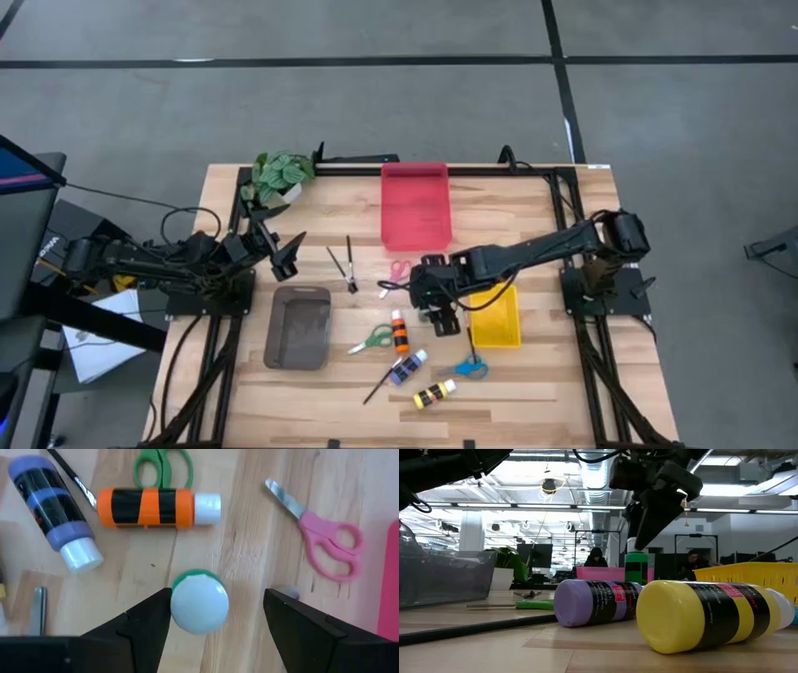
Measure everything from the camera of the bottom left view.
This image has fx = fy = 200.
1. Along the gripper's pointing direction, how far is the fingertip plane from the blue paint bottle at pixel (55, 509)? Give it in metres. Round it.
The axial distance from the jaws to the blue paint bottle at pixel (55, 509) is 0.07 metres.
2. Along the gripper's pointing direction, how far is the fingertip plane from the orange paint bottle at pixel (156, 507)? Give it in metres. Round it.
The axial distance from the jaws to the orange paint bottle at pixel (156, 507) is 0.07 metres.
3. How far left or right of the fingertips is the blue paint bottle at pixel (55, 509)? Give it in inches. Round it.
I need to move sideways to line up with the blue paint bottle at pixel (55, 509), and the move is 5 inches left.
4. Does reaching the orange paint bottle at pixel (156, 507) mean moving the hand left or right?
For alignment with the orange paint bottle at pixel (156, 507), the direction of travel is left.
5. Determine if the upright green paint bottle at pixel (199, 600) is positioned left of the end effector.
Yes.
